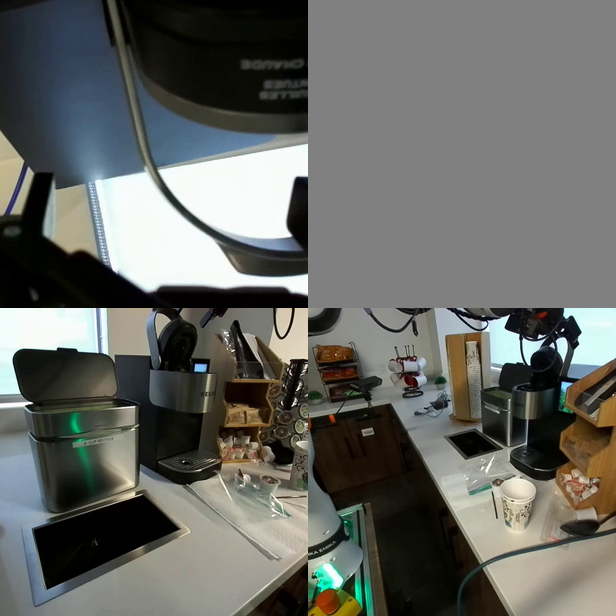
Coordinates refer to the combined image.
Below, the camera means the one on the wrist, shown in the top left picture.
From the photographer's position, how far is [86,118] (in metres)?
0.28

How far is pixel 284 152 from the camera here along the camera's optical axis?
0.97m

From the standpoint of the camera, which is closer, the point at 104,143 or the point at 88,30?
the point at 88,30

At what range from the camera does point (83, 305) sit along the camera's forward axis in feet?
0.27

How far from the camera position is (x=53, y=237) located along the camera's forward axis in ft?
2.38

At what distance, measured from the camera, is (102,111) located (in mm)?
275

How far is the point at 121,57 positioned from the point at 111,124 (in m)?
0.11

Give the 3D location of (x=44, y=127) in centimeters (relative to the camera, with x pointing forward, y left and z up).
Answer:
(27.3, 7.0, 1.7)

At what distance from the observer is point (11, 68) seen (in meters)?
0.21

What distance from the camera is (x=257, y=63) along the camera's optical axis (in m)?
0.13

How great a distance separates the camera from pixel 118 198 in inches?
34.51

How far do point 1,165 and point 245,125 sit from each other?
70.2cm

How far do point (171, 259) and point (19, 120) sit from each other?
0.64m

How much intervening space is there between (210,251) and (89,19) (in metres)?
0.72

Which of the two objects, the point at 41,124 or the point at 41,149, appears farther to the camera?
the point at 41,149

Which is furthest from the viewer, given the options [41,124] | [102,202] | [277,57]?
[102,202]

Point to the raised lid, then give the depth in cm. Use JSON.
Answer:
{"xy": [289, 70], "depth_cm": 13.1}

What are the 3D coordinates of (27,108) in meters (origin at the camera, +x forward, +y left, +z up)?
(0.250, 0.075, 0.027)
